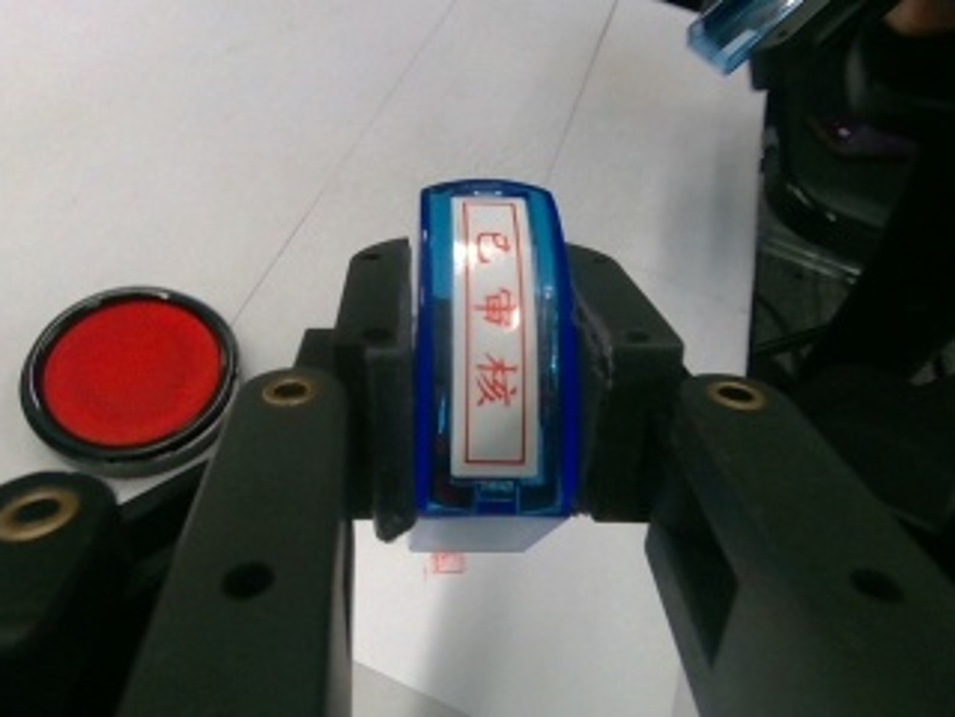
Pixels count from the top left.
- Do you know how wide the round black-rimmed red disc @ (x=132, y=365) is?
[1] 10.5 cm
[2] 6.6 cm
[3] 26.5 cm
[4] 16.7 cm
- 2
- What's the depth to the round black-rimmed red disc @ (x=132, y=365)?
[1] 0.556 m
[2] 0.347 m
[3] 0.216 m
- 3
